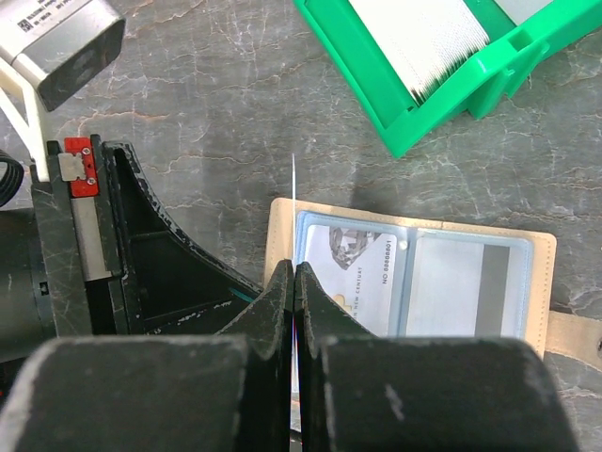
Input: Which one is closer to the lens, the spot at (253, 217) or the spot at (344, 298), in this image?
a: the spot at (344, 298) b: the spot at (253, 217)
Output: a
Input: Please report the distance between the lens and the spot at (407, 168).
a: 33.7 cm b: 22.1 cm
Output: b
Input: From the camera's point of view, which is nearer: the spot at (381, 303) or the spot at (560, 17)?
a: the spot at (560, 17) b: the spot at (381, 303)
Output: a
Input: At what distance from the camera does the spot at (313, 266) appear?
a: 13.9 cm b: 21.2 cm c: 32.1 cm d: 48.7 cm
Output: b
